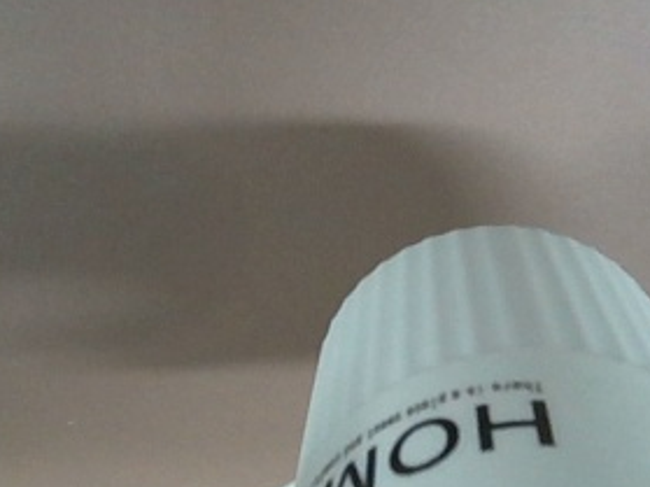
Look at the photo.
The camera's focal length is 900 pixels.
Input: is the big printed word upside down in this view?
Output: Yes, upside down
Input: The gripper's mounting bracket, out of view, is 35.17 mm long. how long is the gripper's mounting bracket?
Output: 35.17 mm
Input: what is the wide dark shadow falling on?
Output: The shadow is on a plain brownish-grey surface.
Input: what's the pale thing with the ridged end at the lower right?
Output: It's a whitish, cup-like container with a ribbed end and printed lettering.
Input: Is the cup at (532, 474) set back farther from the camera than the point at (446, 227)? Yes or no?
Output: no
